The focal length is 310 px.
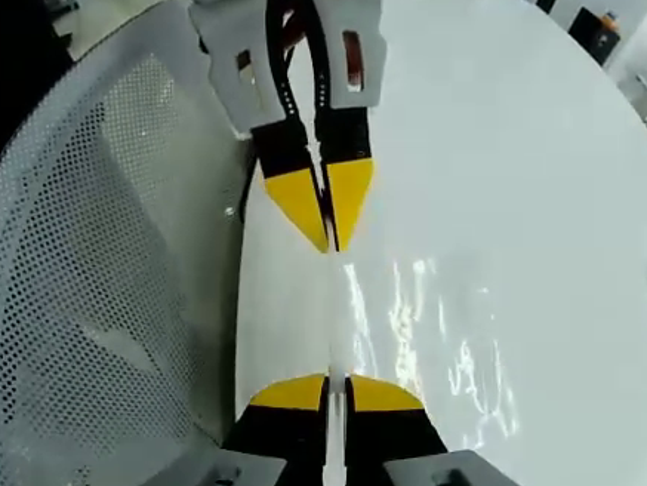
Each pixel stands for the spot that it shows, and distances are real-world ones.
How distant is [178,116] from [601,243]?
1.708 ft

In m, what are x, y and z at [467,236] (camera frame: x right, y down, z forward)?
(0.137, -0.005, 0.276)

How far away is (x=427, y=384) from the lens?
214mm

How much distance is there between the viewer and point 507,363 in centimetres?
22.5

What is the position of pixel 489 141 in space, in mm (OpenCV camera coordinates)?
(212, -128, 343)

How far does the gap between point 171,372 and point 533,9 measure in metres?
1.718

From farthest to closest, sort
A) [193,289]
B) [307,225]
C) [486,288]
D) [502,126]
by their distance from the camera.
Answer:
[502,126]
[486,288]
[193,289]
[307,225]

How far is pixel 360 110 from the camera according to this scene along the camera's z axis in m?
0.119

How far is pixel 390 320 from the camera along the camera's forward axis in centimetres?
23.4

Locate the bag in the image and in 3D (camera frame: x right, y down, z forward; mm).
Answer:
[410, 322], at (68, 63, 235)

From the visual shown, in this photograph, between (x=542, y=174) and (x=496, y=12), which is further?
(x=496, y=12)

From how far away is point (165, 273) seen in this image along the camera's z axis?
0.197 meters

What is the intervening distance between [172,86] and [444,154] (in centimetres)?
28.5

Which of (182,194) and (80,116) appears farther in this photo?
(182,194)

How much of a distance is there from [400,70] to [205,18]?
1.204 feet

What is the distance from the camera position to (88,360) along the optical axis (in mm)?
128

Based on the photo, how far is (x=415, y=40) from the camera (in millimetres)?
440

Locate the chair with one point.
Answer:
(82, 288)

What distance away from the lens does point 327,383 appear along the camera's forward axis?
10.6 cm
